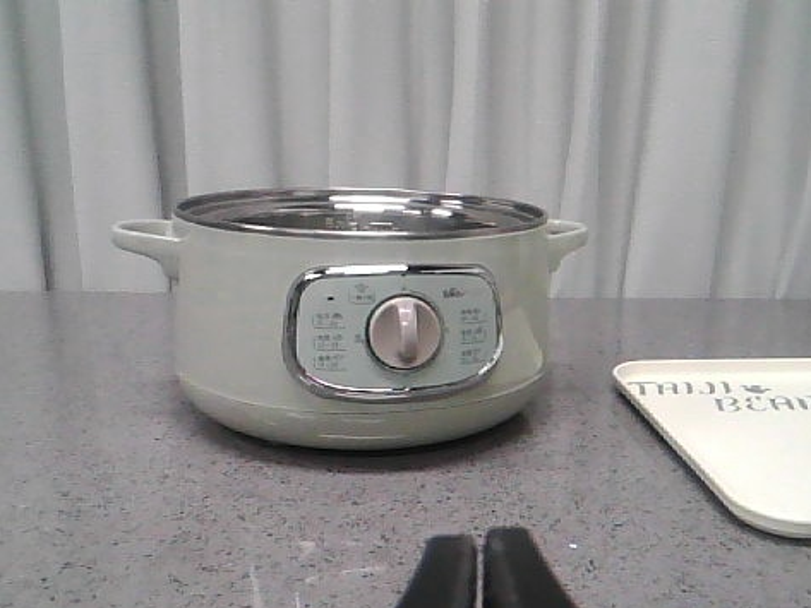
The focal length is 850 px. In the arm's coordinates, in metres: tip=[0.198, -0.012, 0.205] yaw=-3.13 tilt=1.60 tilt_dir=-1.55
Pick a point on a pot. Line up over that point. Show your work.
Pot: at (374, 317)
Going straight down, the gripper lands: below the image
Offset right in the image ≈ -0.044 m
Offset up in the image ≈ 0.322 m
Image right, in the arm's axes = (cos(yaw), sin(yaw)) = (cos(-3.13), sin(-3.13)) = (-1.000, -0.012)
Image up, in the arm's axes = (-sin(yaw), cos(yaw)) = (0.012, -1.000)
Move = offset right × image right + offset up × image up = -0.044 × (-1.000, -0.012) + 0.322 × (0.012, -1.000) = (0.048, -0.321) m
Goal = tip + move = (0.198, -0.012) + (0.048, -0.321) = (0.246, -0.333) m
Distance to move = √(0.048² + (-0.321)²) = 0.325 m
Lined up before moving (within 0.02 m)? 0.325 ≥ 0.02, so no
